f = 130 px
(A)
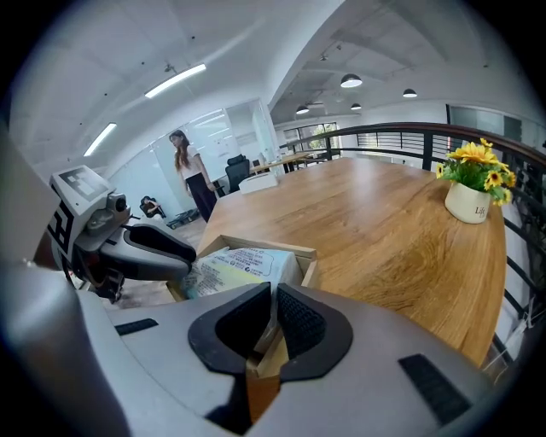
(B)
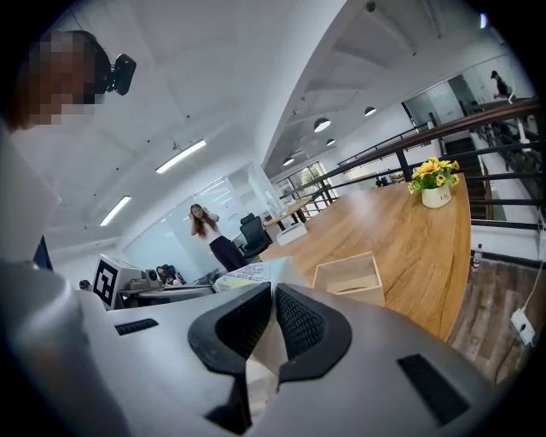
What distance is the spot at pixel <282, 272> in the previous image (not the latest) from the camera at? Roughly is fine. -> The depth is 0.1 m.
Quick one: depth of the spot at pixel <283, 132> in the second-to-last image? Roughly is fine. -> It's roughly 4.8 m from the lens.
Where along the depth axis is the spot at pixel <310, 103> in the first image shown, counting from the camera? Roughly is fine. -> It's about 3.8 m away.
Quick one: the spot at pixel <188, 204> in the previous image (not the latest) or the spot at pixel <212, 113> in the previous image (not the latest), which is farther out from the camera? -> The spot at pixel <188, 204> in the previous image (not the latest) is more distant.
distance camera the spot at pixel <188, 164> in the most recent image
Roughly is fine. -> Maybe 3.0 m.
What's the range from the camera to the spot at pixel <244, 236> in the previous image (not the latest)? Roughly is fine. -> It's roughly 0.3 m from the lens.
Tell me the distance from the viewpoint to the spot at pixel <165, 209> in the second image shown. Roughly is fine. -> Maybe 3.0 m.
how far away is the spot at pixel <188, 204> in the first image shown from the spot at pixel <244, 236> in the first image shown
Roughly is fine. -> Estimated: 3.7 m.
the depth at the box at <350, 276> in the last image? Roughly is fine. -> Maybe 0.3 m.
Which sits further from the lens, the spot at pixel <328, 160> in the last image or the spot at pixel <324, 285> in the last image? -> The spot at pixel <328, 160> in the last image lies farther out.
